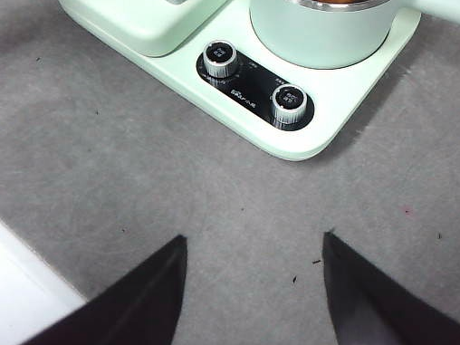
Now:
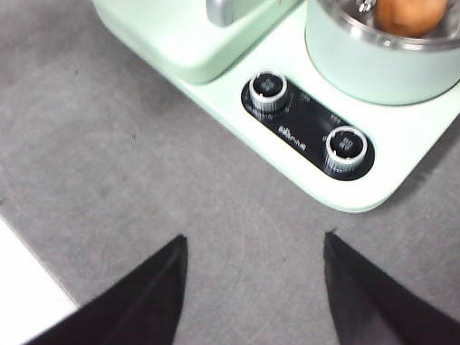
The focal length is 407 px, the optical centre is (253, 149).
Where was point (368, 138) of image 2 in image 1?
[307, 94]
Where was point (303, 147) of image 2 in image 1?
[253, 105]
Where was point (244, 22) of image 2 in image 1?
[195, 0]
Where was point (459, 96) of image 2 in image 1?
[382, 58]
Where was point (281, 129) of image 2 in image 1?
[233, 91]
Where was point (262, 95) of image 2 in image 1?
[214, 62]
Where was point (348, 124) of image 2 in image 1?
[290, 83]
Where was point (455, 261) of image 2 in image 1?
[388, 199]
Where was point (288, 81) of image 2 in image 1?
[237, 50]
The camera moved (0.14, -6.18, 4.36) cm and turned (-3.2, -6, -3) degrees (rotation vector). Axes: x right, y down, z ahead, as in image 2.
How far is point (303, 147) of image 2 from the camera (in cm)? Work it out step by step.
Same point in image 1: (253, 105)
Lens distortion: small
Corrected for the turn = (253, 105) rotated by (3.2, 6, 3) degrees = (299, 83)
Parallax in y = 83 − 147 = -64 px
Pixels from centre = 83 − 149 = -66 px
Depth = (focal length × move down − pixels from centre × move ahead) ÷ parallax = (407 × (-6.18) − (-66) × 4.36) ÷ (-64) = (-2515.26 − (-287.76)) ÷ (-64) = -2227.5 ÷ (-64) = 34.8 cm
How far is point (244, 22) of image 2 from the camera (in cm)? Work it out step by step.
Same point in image 1: (195, 0)
Lens distortion: small
Corrected for the turn = (195, 0) rotated by (3.2, 6, 3) degrees = (246, -27)
Parallax in y = -27 − 22 = -49 px
Pixels from centre = -27 − 149 = -176 px
Depth = (focal length × move down − pixels from centre × move ahead) ÷ parallax = (407 × (-6.18) − (-176) × 4.36) ÷ (-49) = (-2515.26 − (-767.36)) ÷ (-49) = -1747.9 ÷ (-49) = 35.7 cm
